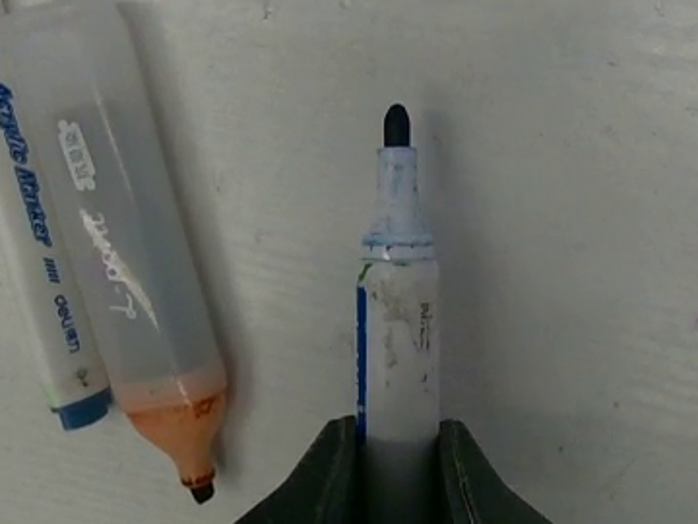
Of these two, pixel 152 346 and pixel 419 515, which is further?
pixel 152 346

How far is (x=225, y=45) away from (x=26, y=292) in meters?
0.063

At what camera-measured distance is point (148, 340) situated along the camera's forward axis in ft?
0.491

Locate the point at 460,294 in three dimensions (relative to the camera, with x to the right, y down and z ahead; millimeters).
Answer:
(22, 6, 148)

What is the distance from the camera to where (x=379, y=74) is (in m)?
0.142

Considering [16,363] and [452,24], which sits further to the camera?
[16,363]

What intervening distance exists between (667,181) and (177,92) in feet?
0.307

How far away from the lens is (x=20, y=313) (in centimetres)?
17.1

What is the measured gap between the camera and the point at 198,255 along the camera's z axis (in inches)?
6.22

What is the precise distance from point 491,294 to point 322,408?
4.3cm

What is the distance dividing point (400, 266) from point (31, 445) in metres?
0.108

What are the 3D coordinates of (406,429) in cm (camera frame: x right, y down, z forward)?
(0.9, 2.7, 12.3)

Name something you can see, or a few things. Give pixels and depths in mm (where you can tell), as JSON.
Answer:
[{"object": "thin white pen", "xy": [12, 148], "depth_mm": 152}, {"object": "whitish pen", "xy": [400, 323], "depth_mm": 122}, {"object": "clear marker", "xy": [128, 255]}]

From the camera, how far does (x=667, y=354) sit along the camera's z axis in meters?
0.142

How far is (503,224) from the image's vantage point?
0.469 ft

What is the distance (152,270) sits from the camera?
0.147 meters

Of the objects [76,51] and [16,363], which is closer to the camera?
[76,51]

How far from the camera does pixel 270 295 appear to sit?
15.7cm
